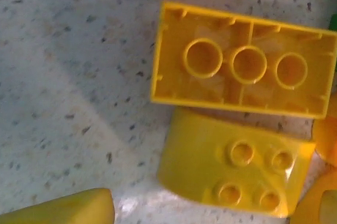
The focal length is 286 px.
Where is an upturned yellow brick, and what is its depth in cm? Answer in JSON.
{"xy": [245, 65], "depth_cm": 10.1}
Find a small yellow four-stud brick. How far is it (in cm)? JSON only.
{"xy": [234, 170], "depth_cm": 10.4}
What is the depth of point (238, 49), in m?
0.096
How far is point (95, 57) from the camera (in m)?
0.107
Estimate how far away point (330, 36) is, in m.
0.102
